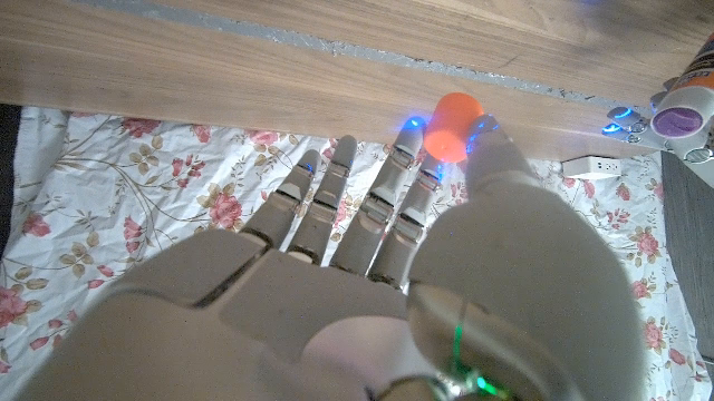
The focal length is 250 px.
### How far is the point at (x=293, y=43) located from the point at (x=463, y=87)?
[A] 49.9 cm
[B] 23.1 cm
B

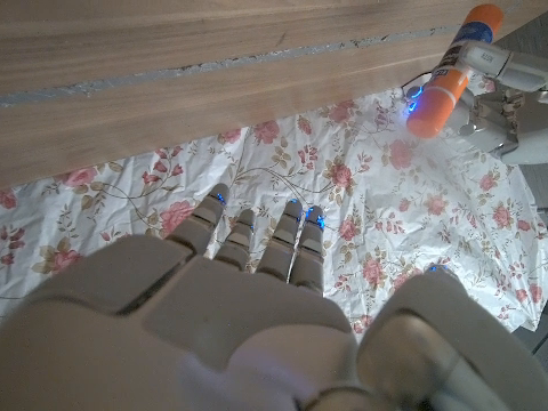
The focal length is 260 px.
### How far is the point at (x=373, y=177) located from the point at (x=218, y=21)?
[A] 33.3 cm
[B] 52.0 cm
B

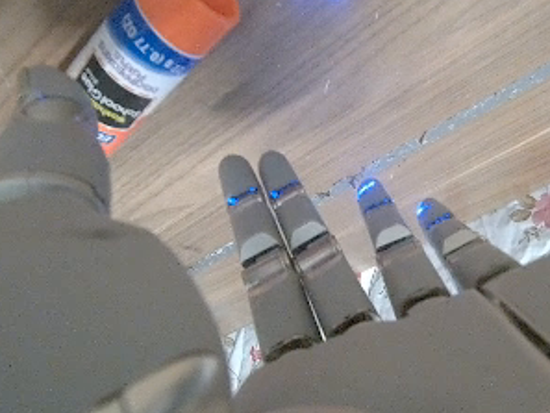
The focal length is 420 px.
### How far is the point at (x=228, y=250) located from the point at (x=487, y=212)?
[A] 31.3 cm
[B] 44.1 cm
[C] 87.4 cm
[D] 62.1 cm
A

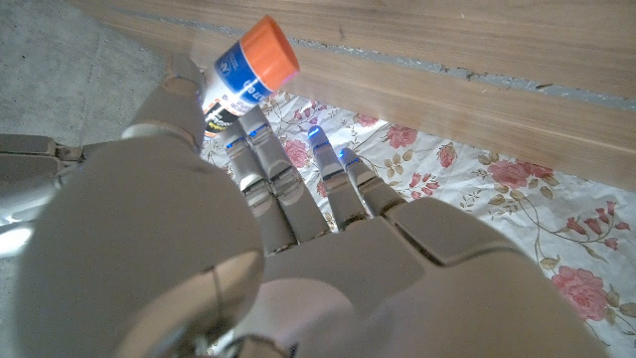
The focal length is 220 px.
### How far is the point at (x=287, y=92) located from the point at (x=460, y=127)?
[A] 22.8 cm
[B] 40.2 cm
[C] 71.0 cm
B

